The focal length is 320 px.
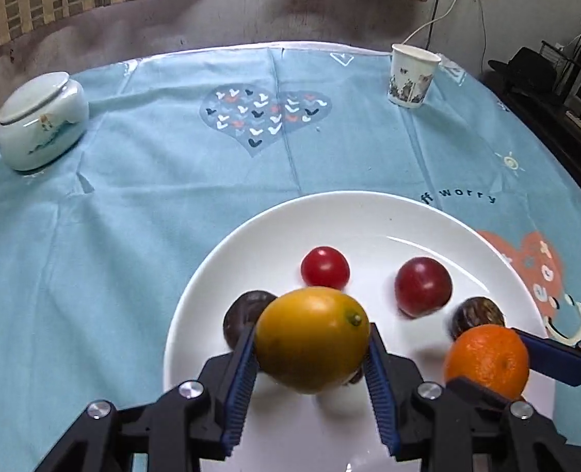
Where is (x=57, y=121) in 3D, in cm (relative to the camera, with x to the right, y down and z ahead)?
(-26.8, -13.2, 27.3)

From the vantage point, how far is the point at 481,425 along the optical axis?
0.061 m

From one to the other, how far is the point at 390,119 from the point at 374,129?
38 mm

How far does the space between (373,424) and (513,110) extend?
1.244 metres

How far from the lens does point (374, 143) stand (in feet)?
1.118

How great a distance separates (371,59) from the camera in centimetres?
49.6

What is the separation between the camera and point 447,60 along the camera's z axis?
0.543m

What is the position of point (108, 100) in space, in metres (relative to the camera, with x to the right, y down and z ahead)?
(-0.267, -0.199, 0.376)

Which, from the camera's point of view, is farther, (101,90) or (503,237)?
(101,90)

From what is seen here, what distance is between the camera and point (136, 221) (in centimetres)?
25.1

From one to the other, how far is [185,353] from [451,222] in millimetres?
211

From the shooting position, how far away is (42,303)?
0.193 metres

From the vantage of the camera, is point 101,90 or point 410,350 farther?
point 101,90

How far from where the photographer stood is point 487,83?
1.042 m

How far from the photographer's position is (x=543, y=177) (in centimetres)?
32.2

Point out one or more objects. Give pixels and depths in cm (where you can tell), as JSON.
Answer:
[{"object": "paper cup", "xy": [414, 76], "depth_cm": 36.9}, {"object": "white plate", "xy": [258, 464], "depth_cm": 14.2}, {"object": "yellow-orange citrus fruit", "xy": [312, 339], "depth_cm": 9.2}, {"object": "lidded ceramic jar", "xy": [42, 121]}, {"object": "light blue cloth", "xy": [129, 191], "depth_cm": 27.3}]

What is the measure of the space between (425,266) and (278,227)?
0.103 m

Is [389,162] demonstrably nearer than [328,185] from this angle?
No
